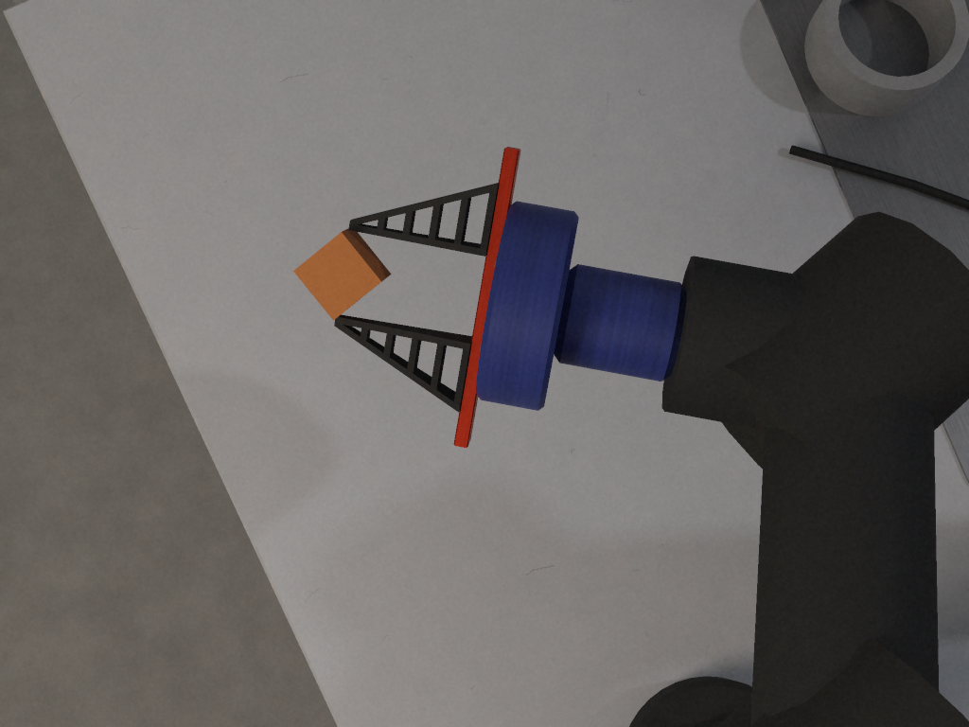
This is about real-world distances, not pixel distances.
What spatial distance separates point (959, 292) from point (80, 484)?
3.999ft

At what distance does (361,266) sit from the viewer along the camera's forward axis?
0.539 m

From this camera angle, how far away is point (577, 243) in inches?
34.53

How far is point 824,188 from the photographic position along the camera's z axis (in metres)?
0.888

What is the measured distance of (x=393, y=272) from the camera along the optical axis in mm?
870

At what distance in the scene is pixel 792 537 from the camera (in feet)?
1.590

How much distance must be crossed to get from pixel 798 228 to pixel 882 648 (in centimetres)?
47.9

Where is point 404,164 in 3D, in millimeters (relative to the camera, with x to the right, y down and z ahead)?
(-53, -132, 883)

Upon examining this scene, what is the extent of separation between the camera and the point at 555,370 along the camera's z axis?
862mm

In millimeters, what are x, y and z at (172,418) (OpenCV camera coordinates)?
(-361, 64, 1545)

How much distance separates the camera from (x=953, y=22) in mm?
861

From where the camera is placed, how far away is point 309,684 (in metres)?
1.498

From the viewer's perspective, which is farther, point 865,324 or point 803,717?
point 865,324

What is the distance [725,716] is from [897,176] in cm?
36.8

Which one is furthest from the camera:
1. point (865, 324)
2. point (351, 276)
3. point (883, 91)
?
point (883, 91)

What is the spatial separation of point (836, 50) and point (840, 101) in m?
0.048

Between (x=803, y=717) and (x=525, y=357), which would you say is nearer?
(x=803, y=717)
